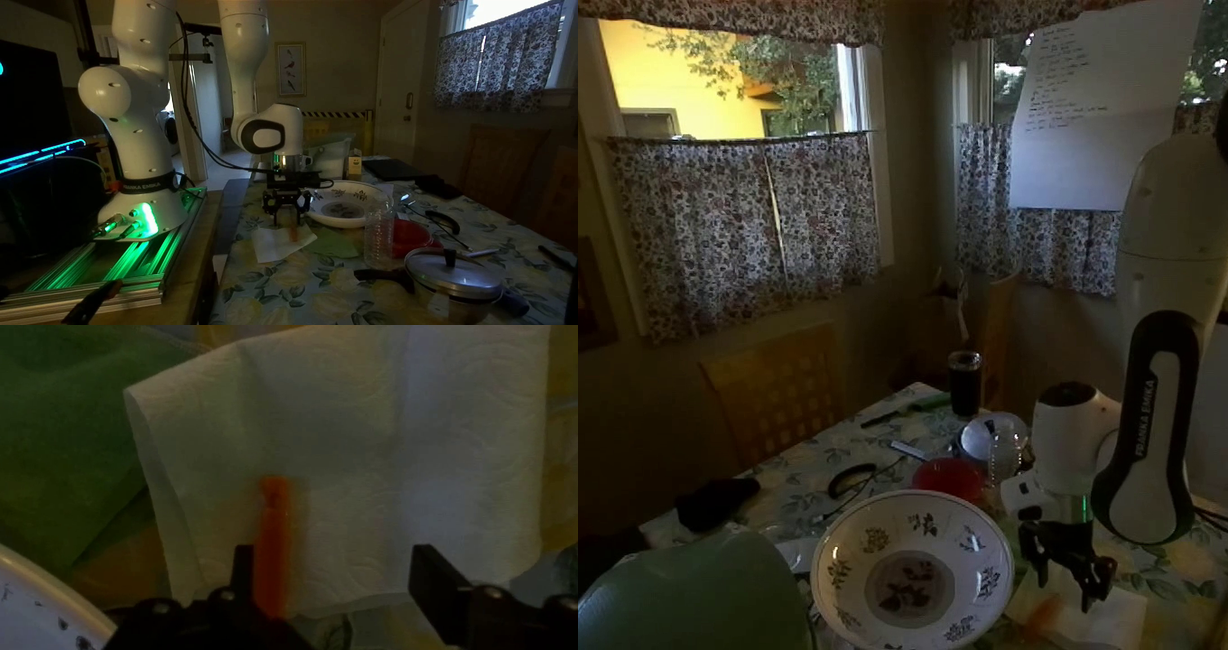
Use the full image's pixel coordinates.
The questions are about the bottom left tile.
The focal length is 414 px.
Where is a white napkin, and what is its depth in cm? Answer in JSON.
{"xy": [348, 422], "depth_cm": 17.7}
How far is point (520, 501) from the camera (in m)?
0.18
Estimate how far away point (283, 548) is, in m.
0.19
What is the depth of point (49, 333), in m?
0.17
